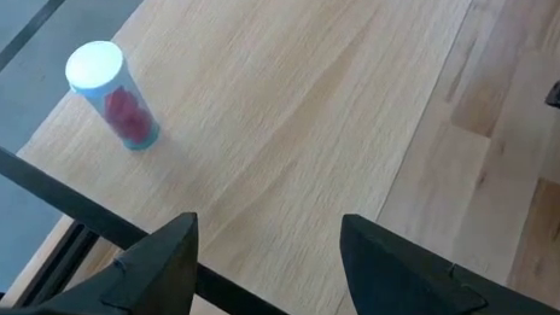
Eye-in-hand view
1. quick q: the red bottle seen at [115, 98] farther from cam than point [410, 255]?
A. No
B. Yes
B
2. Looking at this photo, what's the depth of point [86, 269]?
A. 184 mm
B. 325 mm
B
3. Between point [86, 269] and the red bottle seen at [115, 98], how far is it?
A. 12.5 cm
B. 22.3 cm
B
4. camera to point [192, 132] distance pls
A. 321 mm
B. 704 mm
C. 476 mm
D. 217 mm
D
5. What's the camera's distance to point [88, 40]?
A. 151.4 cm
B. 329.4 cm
A
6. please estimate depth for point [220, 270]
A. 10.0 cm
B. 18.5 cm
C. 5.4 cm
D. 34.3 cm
B
